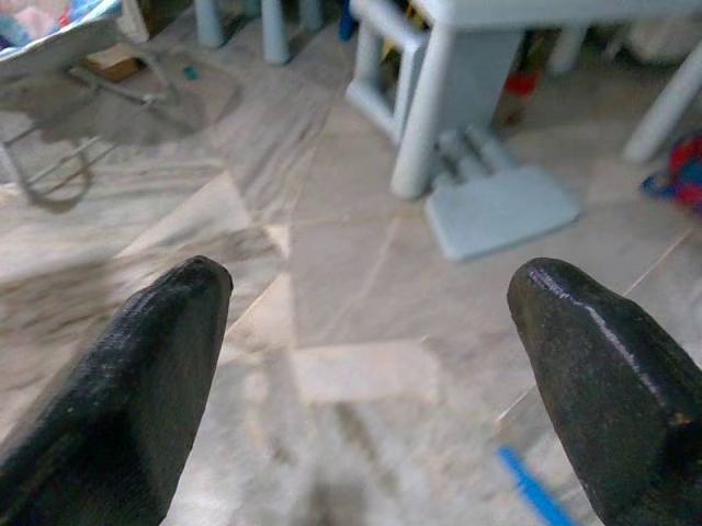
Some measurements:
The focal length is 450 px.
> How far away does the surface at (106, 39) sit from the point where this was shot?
0.918m
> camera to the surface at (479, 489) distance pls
0.725m
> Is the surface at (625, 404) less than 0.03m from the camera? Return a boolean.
false
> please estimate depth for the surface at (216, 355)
0.096m
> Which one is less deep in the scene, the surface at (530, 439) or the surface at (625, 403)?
the surface at (625, 403)
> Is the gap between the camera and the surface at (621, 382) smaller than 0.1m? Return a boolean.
true
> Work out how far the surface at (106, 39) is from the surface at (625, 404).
1.114m
